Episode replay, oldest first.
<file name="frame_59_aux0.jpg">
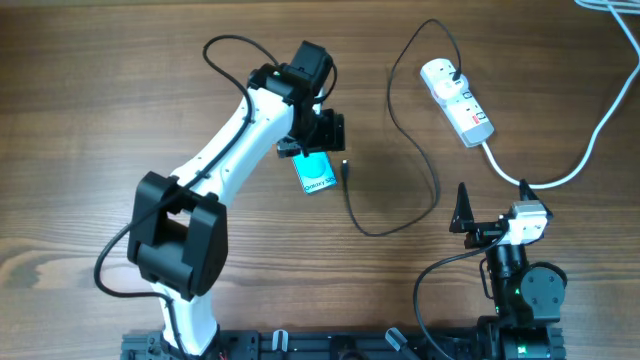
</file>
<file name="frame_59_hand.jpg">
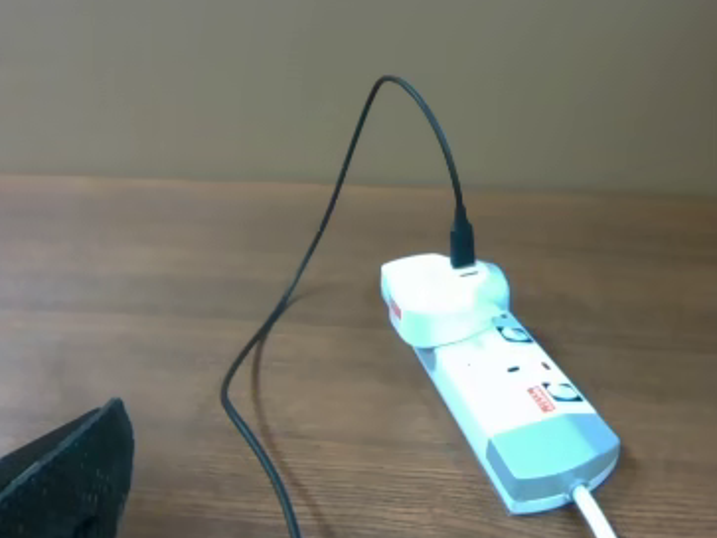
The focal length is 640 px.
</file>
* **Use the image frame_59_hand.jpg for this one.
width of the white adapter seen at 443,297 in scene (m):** 0.066
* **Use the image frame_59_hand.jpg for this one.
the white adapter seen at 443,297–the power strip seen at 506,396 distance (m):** 0.066
